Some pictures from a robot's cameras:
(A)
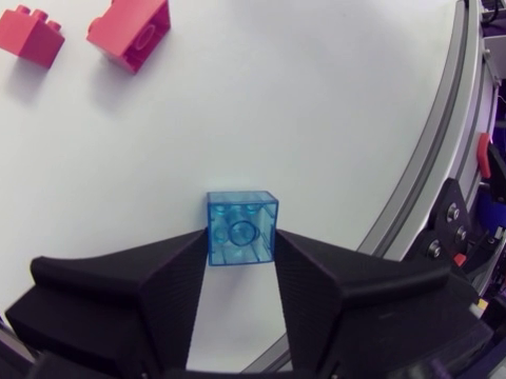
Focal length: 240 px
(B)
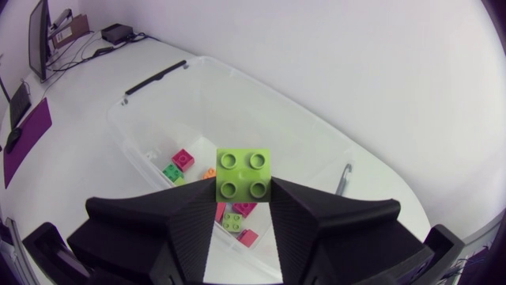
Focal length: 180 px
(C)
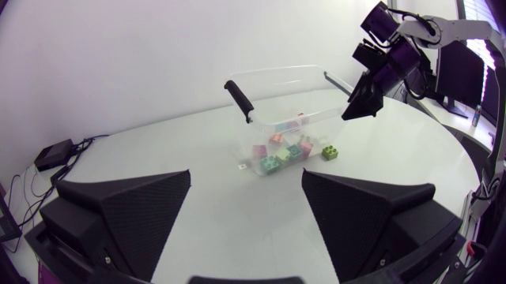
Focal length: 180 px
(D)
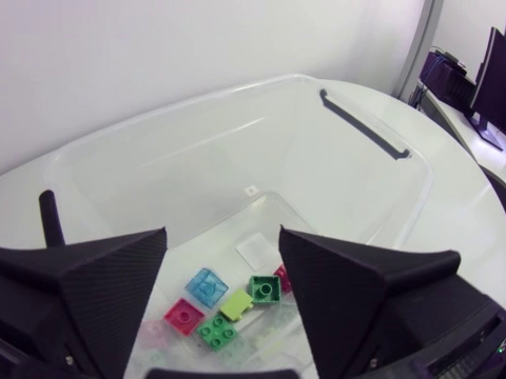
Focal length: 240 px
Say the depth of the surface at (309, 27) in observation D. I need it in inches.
21.5 inches.
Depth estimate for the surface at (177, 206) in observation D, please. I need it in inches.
Its depth is about 9.4 inches.
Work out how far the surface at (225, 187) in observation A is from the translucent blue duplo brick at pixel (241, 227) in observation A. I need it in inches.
Approximately 1.0 inches.
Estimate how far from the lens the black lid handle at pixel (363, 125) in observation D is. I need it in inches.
It's 9.1 inches away.
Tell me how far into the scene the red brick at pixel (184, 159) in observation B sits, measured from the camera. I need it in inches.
About 12.7 inches from the camera.
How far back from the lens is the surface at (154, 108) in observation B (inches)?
That's 10.1 inches.
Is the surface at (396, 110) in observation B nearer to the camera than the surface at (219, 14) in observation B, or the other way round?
That's the surface at (396, 110) in observation B.
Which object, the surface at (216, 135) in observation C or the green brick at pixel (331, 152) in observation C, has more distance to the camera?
It would be the surface at (216, 135) in observation C.
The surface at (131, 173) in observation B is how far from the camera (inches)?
I'd say 12.1 inches.
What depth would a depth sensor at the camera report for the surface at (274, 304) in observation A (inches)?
6.1 inches.
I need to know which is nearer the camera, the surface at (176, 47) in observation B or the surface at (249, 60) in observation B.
It's the surface at (249, 60) in observation B.
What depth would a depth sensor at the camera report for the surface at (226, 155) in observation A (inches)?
Approximately 4.7 inches.
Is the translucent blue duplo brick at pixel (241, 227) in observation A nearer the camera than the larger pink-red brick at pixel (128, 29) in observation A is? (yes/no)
No
